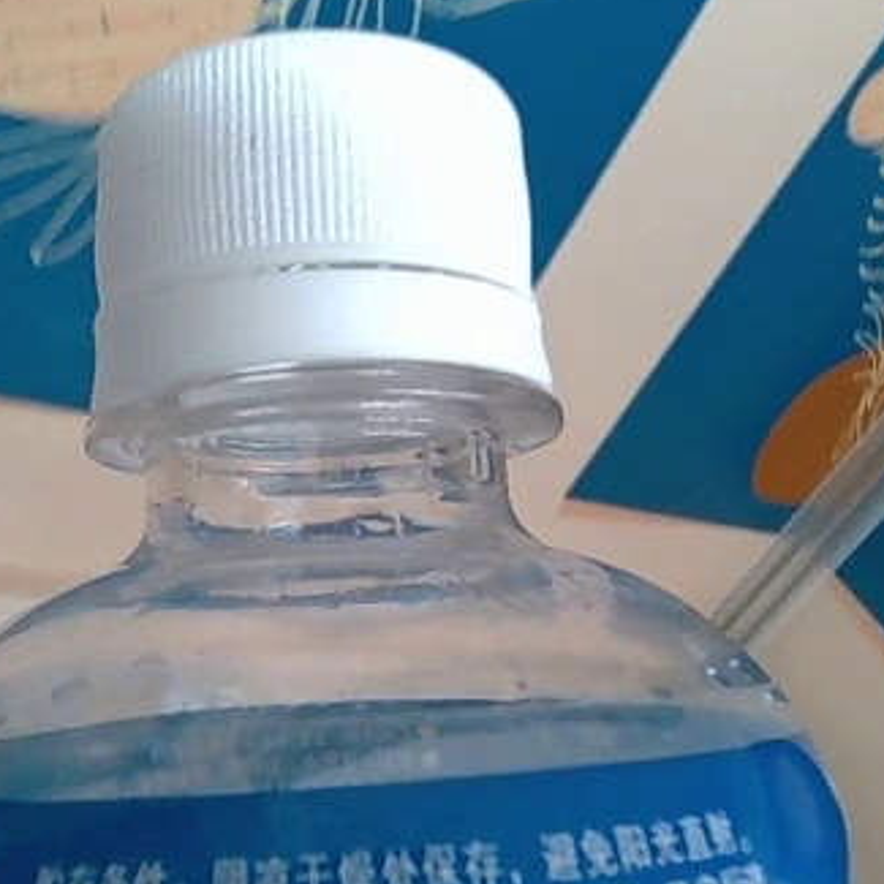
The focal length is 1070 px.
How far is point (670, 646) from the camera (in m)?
0.067
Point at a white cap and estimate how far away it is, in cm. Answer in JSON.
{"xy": [311, 186], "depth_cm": 7.6}
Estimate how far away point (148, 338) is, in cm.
7.7
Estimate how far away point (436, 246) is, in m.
0.077
